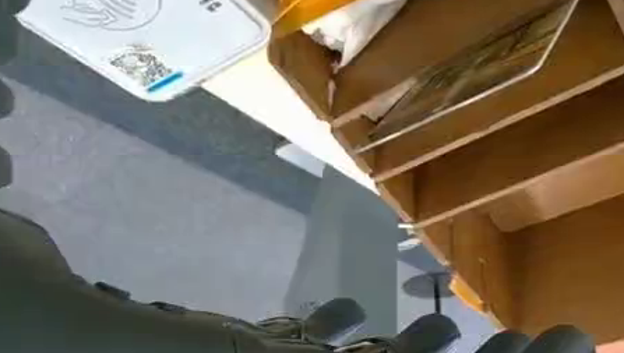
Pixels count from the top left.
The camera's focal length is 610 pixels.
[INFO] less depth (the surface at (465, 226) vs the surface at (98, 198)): surface at (465, 226)
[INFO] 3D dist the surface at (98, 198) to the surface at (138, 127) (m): 0.43
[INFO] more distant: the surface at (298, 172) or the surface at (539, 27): surface at (298, 172)
